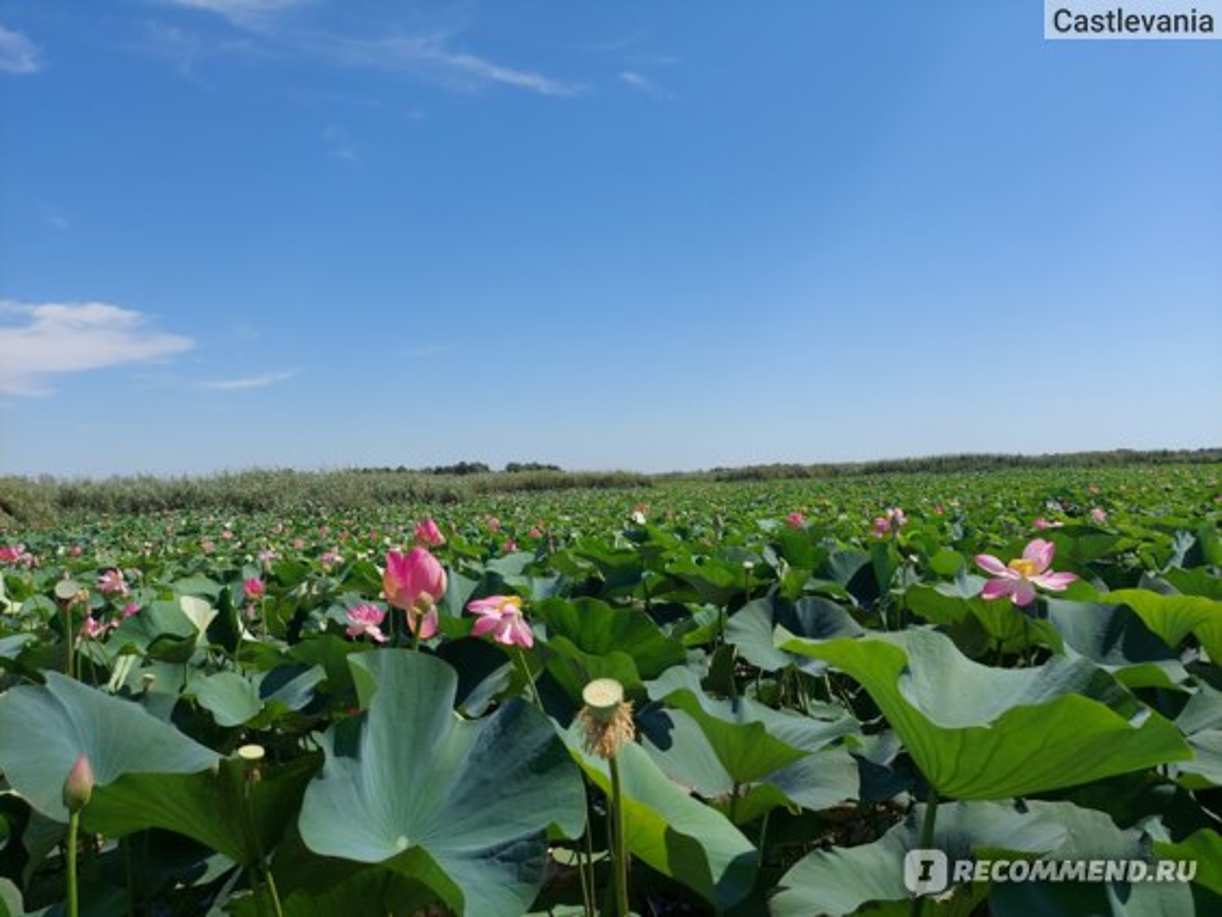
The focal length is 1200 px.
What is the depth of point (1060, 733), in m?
1.510
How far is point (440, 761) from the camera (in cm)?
168.6
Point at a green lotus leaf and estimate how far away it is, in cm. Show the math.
Location: (999, 714)
Endpoints: (778, 644), (1186, 757)
Size in pixels = √((1186 - 778)² + (757 - 644)²) = 423 px
Actual size ≈ 56.8 cm
Depth = focal length · actual size / size in pixels = 1200 · 56.8 / 423 = 161.1 cm
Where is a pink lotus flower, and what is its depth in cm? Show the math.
Location: (1023, 573)
Endpoints: (984, 584), (1071, 573)
Size in pixels = √((1071 - 984)² + (584 - 573)²) = 88 px
Actual size ≈ 17.5 cm
Depth = focal length · actual size / size in pixels = 1200 · 17.5 / 88 = 238.6 cm
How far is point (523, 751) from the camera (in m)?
1.627
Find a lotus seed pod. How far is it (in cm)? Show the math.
Location: (605, 718)
Endpoints: (603, 679), (609, 757)
Size in pixels = √((609 - 603)² + (757 - 679)²) = 78 px
Actual size ≈ 9.4 cm
Depth = focal length · actual size / size in pixels = 1200 · 9.4 / 78 = 144.6 cm
